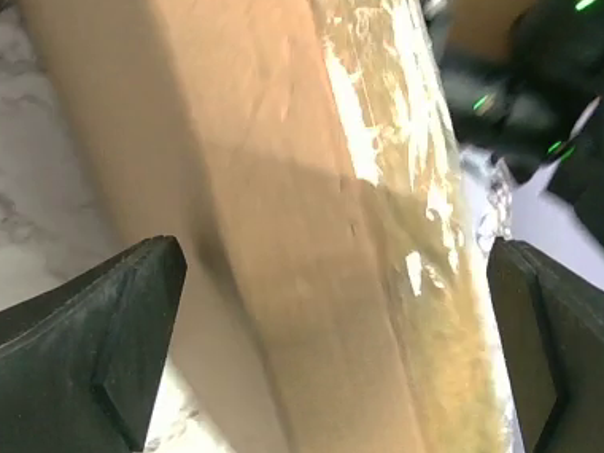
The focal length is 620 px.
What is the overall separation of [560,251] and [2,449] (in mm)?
863

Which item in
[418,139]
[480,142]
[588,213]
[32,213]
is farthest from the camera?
[480,142]

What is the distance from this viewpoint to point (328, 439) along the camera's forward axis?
5.94 inches

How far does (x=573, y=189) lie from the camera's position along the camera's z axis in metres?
0.33

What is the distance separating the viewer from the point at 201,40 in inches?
4.89

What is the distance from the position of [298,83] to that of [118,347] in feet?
0.21

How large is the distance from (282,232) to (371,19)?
5.3 centimetres

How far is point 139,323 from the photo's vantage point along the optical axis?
4.99 inches

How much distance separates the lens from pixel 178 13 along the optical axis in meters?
0.12

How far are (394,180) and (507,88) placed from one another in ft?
0.74

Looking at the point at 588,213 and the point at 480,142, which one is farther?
the point at 480,142

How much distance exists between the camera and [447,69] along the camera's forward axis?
0.33 m

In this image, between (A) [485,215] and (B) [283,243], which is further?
(A) [485,215]

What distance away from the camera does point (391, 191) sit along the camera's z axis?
5.71 inches

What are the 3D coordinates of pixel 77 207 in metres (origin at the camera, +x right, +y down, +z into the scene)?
(-0.101, -0.009, 0.291)

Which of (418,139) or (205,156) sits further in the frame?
(418,139)

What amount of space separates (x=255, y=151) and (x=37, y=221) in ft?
0.58

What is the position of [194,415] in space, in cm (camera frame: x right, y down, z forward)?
(-5.7, 10.2, 35.4)

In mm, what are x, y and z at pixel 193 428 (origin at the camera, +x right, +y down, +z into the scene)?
(-58, 108, 351)

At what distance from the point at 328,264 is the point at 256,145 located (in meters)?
0.03

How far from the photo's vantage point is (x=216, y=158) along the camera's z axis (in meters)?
0.13

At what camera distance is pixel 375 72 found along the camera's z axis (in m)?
0.14

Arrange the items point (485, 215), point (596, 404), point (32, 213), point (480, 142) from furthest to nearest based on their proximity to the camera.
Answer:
point (485, 215) > point (480, 142) > point (32, 213) > point (596, 404)
